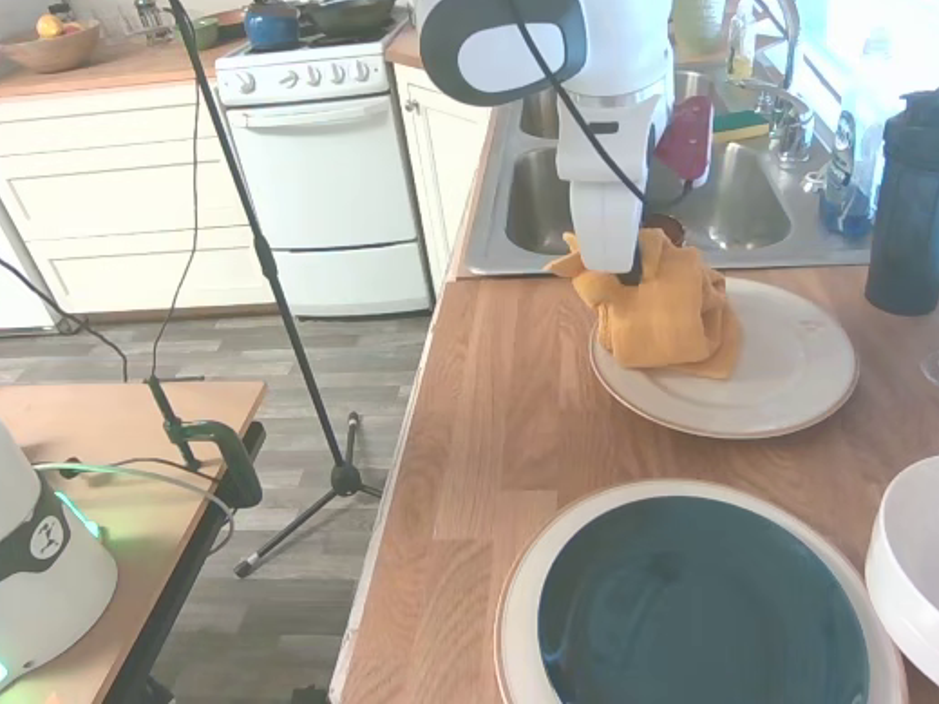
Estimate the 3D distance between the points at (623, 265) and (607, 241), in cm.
2.5
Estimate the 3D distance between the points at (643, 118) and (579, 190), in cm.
6.7
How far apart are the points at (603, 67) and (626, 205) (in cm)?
9.7
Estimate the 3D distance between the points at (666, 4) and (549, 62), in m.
0.09
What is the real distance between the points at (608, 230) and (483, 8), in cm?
17.8
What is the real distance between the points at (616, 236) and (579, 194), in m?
0.04
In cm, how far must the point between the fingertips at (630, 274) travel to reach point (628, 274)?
1.4
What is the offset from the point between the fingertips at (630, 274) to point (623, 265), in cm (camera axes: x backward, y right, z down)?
14.4, -3.3, -0.8
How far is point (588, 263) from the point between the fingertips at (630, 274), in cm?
14.8
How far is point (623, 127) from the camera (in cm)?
50.1
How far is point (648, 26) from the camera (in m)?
0.47
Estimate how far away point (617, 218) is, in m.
0.51
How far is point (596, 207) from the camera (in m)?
0.51
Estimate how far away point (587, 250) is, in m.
0.53
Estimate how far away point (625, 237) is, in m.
0.52
